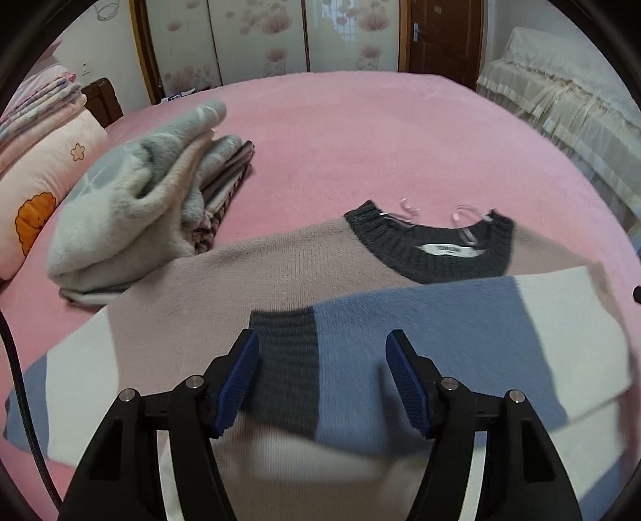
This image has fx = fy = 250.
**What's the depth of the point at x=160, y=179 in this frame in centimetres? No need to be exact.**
Close to 15 cm.

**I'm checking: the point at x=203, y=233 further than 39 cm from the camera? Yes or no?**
no

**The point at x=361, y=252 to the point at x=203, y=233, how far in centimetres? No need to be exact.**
I'd say 15 cm.

